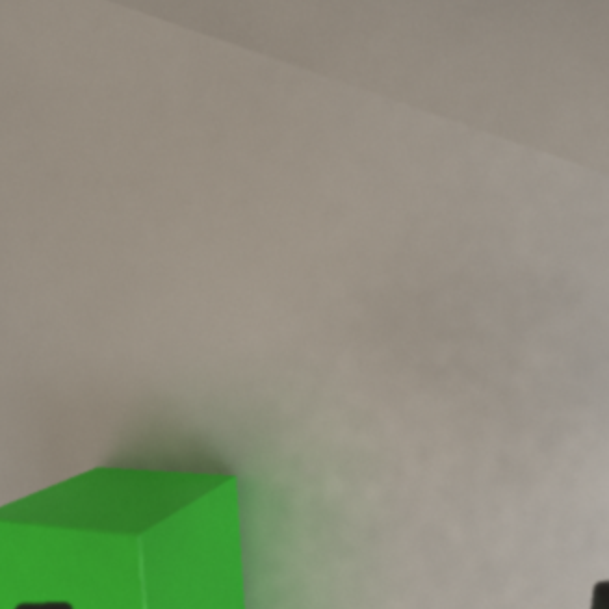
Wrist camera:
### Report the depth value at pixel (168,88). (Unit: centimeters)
17.4 cm

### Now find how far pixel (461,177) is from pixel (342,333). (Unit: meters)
0.048 m

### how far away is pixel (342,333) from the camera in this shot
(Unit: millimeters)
157 mm

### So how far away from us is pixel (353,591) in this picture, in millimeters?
159 mm

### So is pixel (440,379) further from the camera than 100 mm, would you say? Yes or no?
yes

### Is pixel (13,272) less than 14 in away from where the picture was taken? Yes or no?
yes

